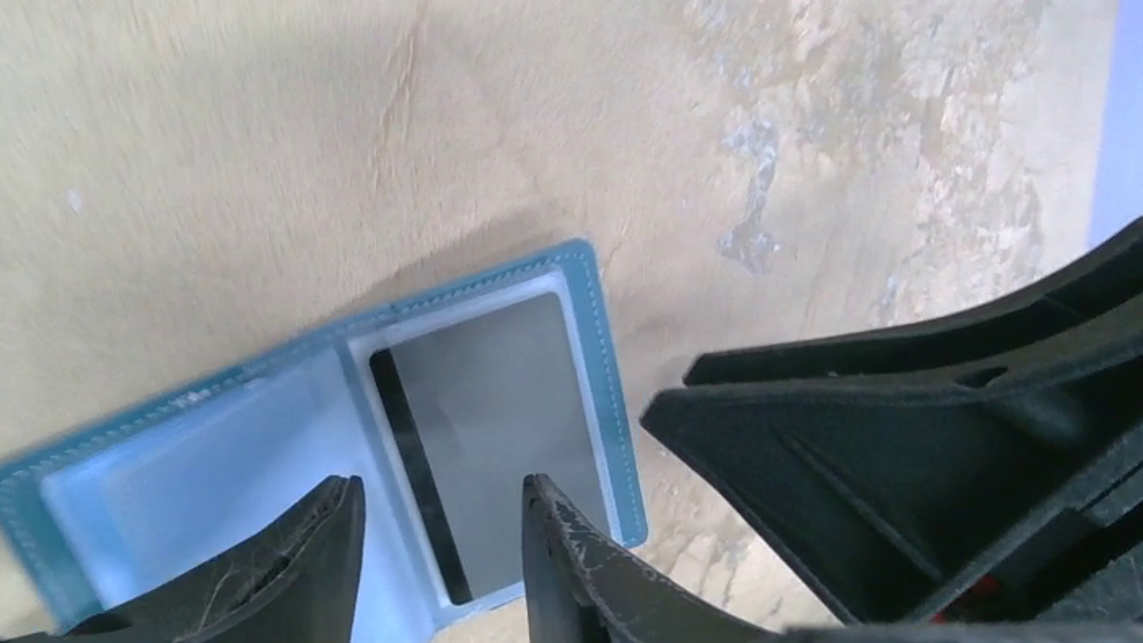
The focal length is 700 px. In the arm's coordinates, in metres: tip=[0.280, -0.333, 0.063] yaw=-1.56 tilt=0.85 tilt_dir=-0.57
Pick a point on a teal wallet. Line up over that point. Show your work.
Teal wallet: pixel (440, 398)
Where the gripper would land: (355, 444)
Offset right in the picture ≈ 0.021 m
Offset up in the picture ≈ 0.012 m
Picture right, in the arm's axes = (cos(yaw), sin(yaw)) = (cos(-1.56), sin(-1.56)) = (0.011, -1.000)
Picture up, in the arm's axes = (-sin(yaw), cos(yaw)) = (1.000, 0.011)
Move = offset right × picture right + offset up × picture up = 0.021 × (0.011, -1.000) + 0.012 × (1.000, 0.011) = (0.012, -0.021) m
Target = tip + move = (0.280, -0.333) + (0.012, -0.021) = (0.292, -0.354) m
Length of the move = √(0.012² + (-0.021)²) = 0.024 m
Lined up before moving (within 0.02 m)? 0.024 ≥ 0.02, so no
